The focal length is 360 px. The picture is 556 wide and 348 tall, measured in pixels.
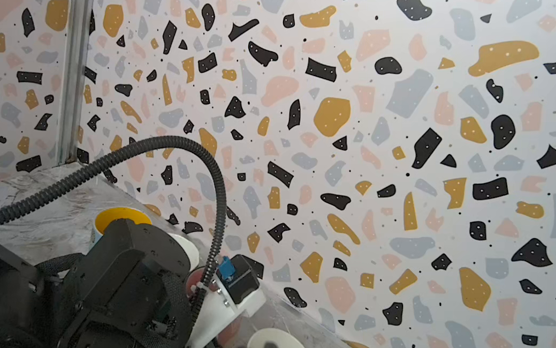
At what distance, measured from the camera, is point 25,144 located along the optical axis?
77.0 cm

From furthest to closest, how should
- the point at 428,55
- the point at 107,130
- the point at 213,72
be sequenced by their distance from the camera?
the point at 107,130 → the point at 213,72 → the point at 428,55

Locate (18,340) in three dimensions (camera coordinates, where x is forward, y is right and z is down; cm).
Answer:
(22.8, -16.9, 10.1)

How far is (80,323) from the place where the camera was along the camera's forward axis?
0.26 m

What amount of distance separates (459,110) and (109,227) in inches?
18.75

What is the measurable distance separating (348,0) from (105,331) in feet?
1.68

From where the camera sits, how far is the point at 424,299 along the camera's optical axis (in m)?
0.60

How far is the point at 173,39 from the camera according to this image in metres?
0.68

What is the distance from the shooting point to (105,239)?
0.28m

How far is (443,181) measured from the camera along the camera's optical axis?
1.812ft

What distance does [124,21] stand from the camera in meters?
0.72

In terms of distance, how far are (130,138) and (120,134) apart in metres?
0.03

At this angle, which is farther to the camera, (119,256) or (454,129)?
(454,129)

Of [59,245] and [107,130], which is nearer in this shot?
[59,245]

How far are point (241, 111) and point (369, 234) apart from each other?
0.30 meters

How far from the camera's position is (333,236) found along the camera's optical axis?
2.108ft

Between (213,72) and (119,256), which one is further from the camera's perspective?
(213,72)

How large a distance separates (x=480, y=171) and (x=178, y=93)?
1.762 ft

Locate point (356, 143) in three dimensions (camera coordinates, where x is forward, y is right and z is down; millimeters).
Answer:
(591, 124, -48)

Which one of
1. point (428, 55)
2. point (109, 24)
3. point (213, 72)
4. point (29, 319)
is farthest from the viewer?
point (109, 24)

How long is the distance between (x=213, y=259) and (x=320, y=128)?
335 millimetres

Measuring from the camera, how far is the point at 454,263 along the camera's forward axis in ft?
1.87

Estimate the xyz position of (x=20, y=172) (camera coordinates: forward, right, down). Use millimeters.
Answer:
(786, -588, -4)
